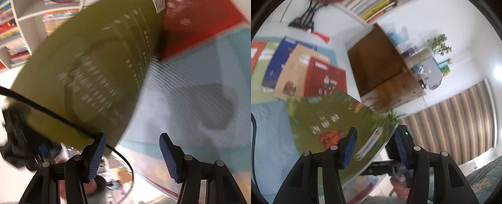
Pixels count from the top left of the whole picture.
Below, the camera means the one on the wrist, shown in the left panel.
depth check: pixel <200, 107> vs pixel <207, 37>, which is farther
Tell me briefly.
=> Pixel <200, 107> is deeper.
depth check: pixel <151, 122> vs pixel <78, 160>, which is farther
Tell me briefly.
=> Pixel <151, 122> is deeper.
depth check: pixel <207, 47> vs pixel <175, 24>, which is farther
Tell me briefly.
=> Pixel <175, 24> is deeper.
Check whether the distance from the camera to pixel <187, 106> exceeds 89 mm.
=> Yes
